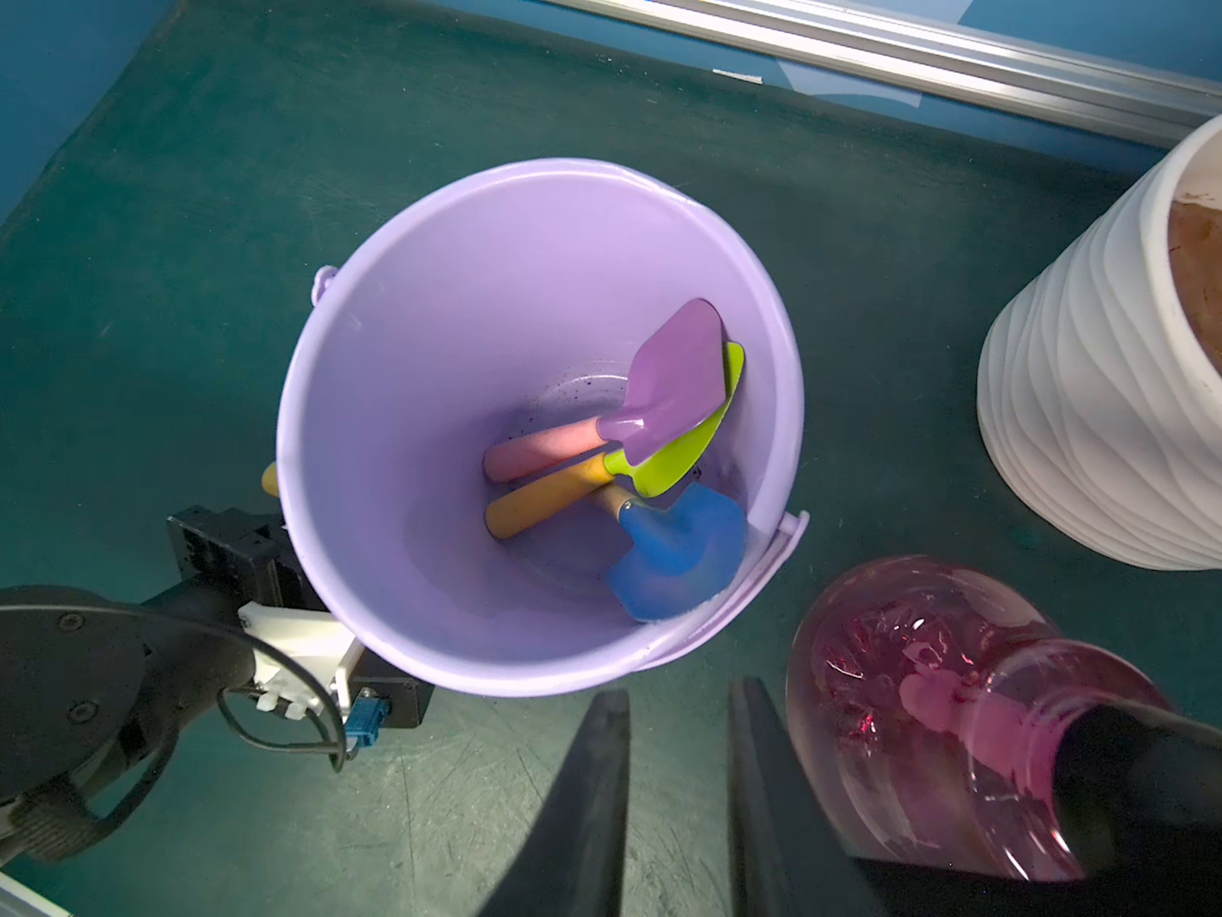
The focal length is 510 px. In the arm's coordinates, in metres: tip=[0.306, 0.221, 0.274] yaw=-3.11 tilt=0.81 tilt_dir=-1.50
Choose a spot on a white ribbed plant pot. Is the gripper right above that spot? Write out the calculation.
White ribbed plant pot: at (1123, 441)
Spot straight below the gripper: (673, 657)
Offset right in the image ~ 0.219 m
Offset up in the image ~ 0.097 m
Image right, in the arm's axes = (cos(yaw), sin(yaw)) = (cos(-3.11), sin(-3.11)) = (-1.000, -0.032)
Image up, in the arm's axes = (-sin(yaw), cos(yaw)) = (0.032, -1.000)
Move = offset right * image right + offset up * image up = 0.219 * (-1.000, -0.032) + 0.097 * (0.032, -1.000) = (-0.216, -0.104) m
Goal = tip + move = (0.306, 0.221) + (-0.216, -0.104) = (0.090, 0.117) m
Distance to move = sqrt((-0.216)**2 + (-0.104)**2) = 0.240 m
Lined up (within 0.02 m)? 0.240 >= 0.02, so no
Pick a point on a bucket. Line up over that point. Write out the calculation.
Bucket: at (477, 329)
Spot straight below the gripper: (673, 657)
Offset right in the image ~ -0.110 m
Offset up in the image ~ 0.166 m
Image right, in the arm's axes = (cos(yaw), sin(yaw)) = (cos(-3.11), sin(-3.11)) = (-1.000, -0.032)
Image up, in the arm's axes = (-sin(yaw), cos(yaw)) = (0.032, -1.000)
Move = offset right * image right + offset up * image up = -0.110 * (-1.000, -0.032) + 0.166 * (0.032, -1.000) = (0.115, -0.162) m
Goal = tip + move = (0.306, 0.221) + (0.115, -0.162) = (0.421, 0.059) m
Distance to move = sqrt(0.115**2 + (-0.162)**2) = 0.199 m
Already lined up (within 0.02 m)? 0.199 >= 0.02, so no
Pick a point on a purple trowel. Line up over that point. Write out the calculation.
Purple trowel: at (676, 374)
Spot straight below the gripper: (673, 657)
Offset right in the image ~ 0.003 m
Offset up in the image ~ 0.131 m
Image right, in the arm's axes = (cos(yaw), sin(yaw)) = (cos(-3.11), sin(-3.11)) = (-1.000, -0.032)
Image up, in the arm's axes = (-sin(yaw), cos(yaw)) = (0.032, -1.000)
Move = offset right * image right + offset up * image up = 0.003 * (-1.000, -0.032) + 0.131 * (0.032, -1.000) = (0.001, -0.131) m
Goal = tip + move = (0.306, 0.221) + (0.001, -0.131) = (0.307, 0.090) m
Distance to move = sqrt(0.001**2 + (-0.131)**2) = 0.131 m
Already lined up (within 0.02 m)? 0.131 >= 0.02, so no
